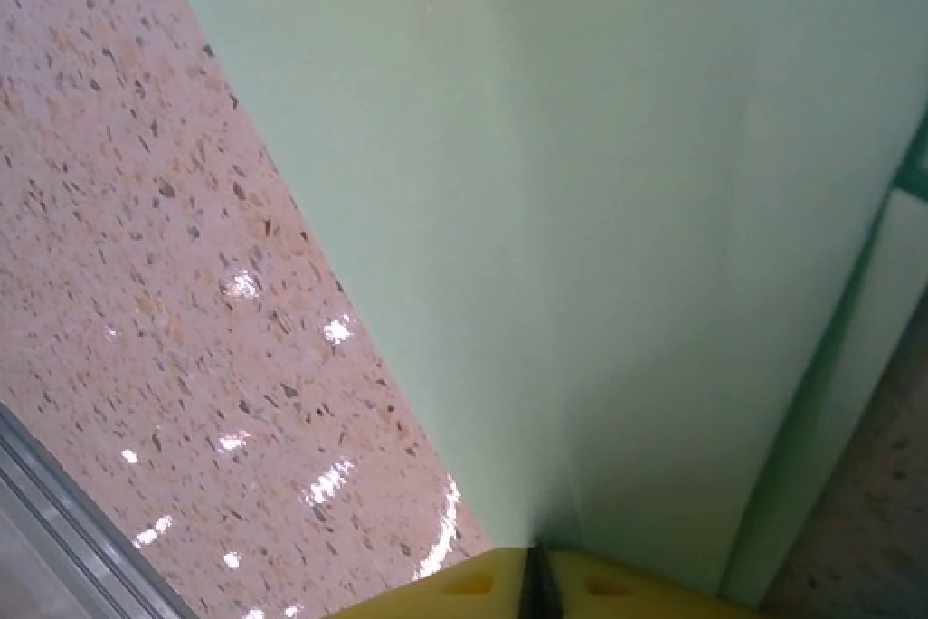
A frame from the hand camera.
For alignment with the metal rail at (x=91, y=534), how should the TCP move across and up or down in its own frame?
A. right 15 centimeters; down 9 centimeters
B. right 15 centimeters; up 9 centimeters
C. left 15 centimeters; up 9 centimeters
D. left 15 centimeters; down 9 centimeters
D
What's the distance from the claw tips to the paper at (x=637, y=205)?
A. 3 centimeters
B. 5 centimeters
B
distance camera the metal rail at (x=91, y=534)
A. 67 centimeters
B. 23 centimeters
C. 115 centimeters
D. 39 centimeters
B
